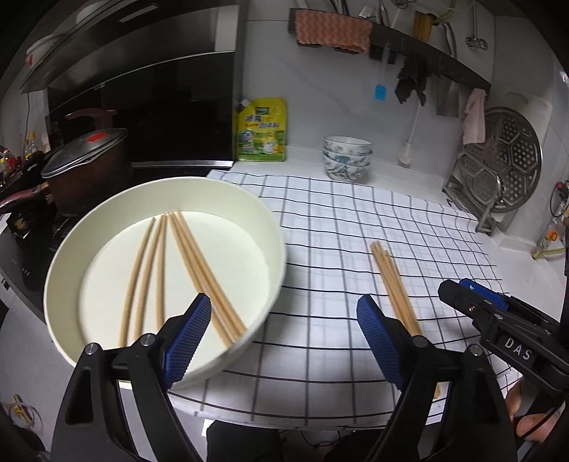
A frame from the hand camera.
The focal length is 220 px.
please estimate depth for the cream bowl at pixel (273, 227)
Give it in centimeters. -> 23.1 cm
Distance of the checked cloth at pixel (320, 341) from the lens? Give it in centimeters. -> 21.2 cm
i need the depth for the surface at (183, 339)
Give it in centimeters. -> 7.7 cm
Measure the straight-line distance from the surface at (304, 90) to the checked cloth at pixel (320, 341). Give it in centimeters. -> 54.5 cm
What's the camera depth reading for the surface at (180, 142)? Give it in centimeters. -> 48.8 cm
